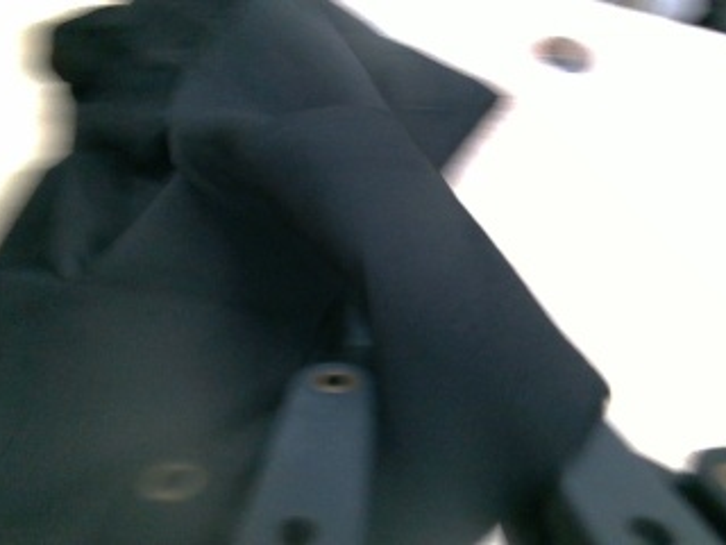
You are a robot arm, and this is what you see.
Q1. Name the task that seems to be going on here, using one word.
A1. Folding

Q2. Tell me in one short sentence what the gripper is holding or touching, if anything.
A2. The gripper appears to be touching a dark piece of fabric.

Q3. What's the depth to the cloth seen at (223, 228)? No need to be exact. Answer in a sentence.
A3. Seen from the camera, the cloth seen at (223, 228) lies at a depth of 189 millimeters.

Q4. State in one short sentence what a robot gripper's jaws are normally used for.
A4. They are normally used for grasping and holding objects.

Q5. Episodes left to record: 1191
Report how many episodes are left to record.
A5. 1191 episodes

Q6. If you stretched a string from the spot at (450, 405) straight to the cloth seen at (223, 228), how long would it be? No need to be exact. Answer in a sentence.
A6. The estimated distance from the cloth seen at (223, 228) to the spot at (450, 405) is 140 millimeters.

